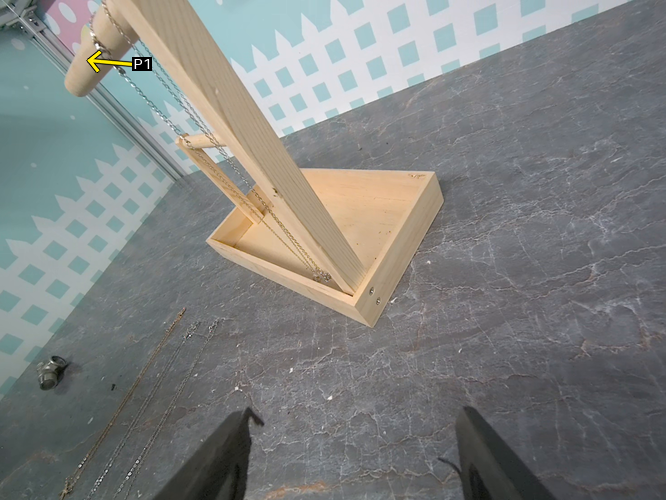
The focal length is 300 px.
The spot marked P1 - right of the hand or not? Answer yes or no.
No.
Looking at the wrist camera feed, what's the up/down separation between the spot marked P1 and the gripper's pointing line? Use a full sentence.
Viewed through the wrist-mounted camera, the spot marked P1 is displaced vertically from the gripper's boresight by 11.0 cm up.
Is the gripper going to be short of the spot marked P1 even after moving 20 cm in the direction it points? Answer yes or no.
No.
